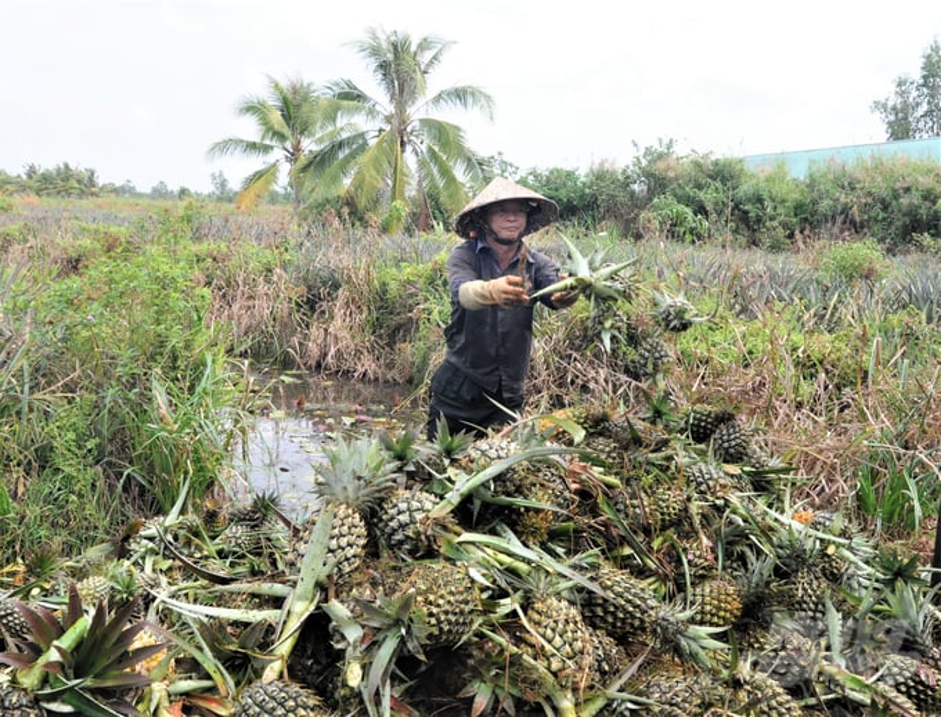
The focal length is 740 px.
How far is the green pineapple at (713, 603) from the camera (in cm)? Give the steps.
Edges: (689, 603), (743, 603)
True span ≈ 12.2 cm
Apparent span = 743 − 689 = 54 px
Depth = focal length × true span / apparent span = 740 × 12.2 / 54 = 167.2 cm
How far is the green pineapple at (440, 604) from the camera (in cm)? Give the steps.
Edges: (442, 562), (441, 645)
True span ≈ 16.0 cm
Apparent span = √((442 − 441)² + (645 − 562)²) = 83 px
Depth = focal length × true span / apparent span = 740 × 16.0 / 83 = 142.7 cm
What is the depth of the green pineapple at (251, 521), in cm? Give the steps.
Edges: (213, 545), (284, 516)
True span ≈ 19.2 cm
Apparent span = √((284 − 213)² + (545 − 516)²) = 77 px
Depth = focal length × true span / apparent span = 740 × 19.2 / 77 = 184.5 cm
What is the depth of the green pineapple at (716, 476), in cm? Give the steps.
Edges: (686, 479), (746, 480)
True span ≈ 15.7 cm
Apparent span = √((746 − 686)² + (480 − 479)²) = 60 px
Depth = focal length × true span / apparent span = 740 × 15.7 / 60 = 193.6 cm
